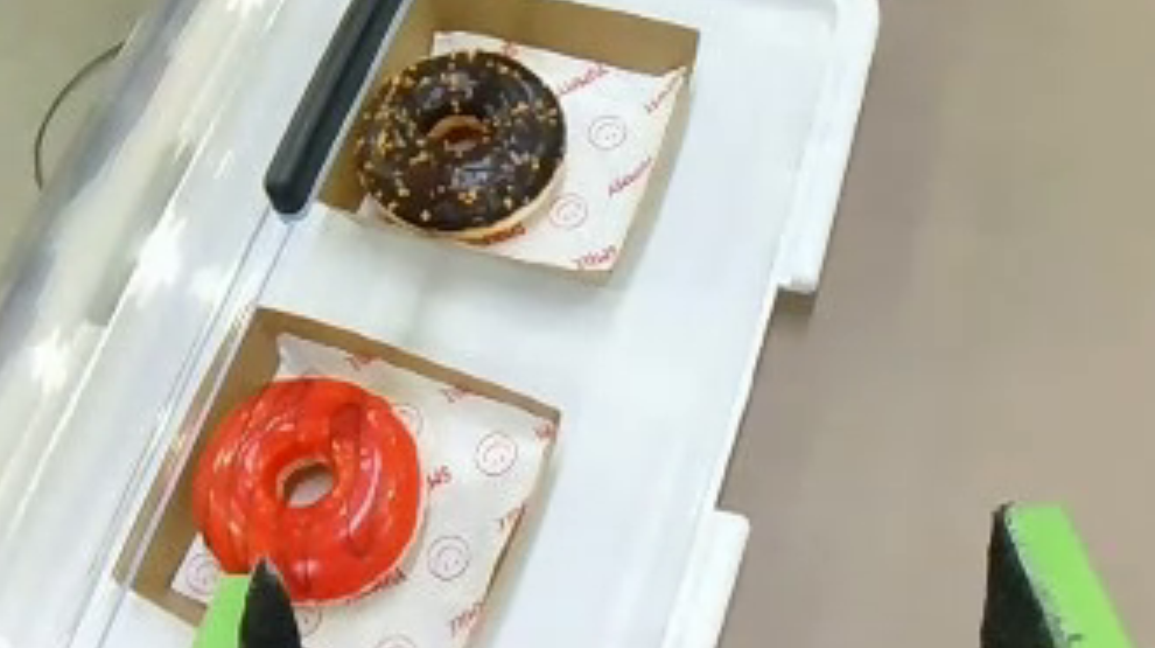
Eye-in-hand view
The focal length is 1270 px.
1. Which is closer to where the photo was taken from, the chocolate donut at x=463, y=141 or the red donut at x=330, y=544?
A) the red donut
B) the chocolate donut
A
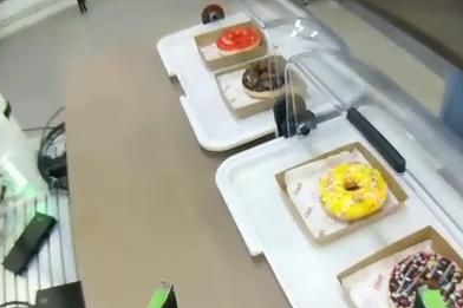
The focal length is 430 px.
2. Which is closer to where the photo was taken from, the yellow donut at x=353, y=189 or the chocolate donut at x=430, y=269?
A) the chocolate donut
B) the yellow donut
A
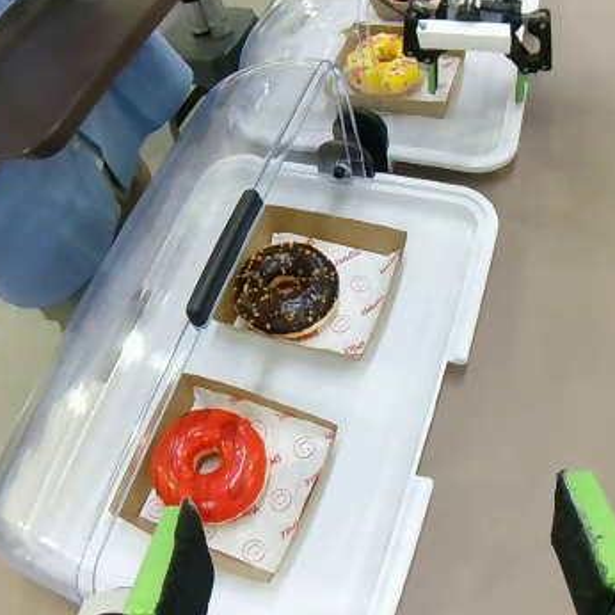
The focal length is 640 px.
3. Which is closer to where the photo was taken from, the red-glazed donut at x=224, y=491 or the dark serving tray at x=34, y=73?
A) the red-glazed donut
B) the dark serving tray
A
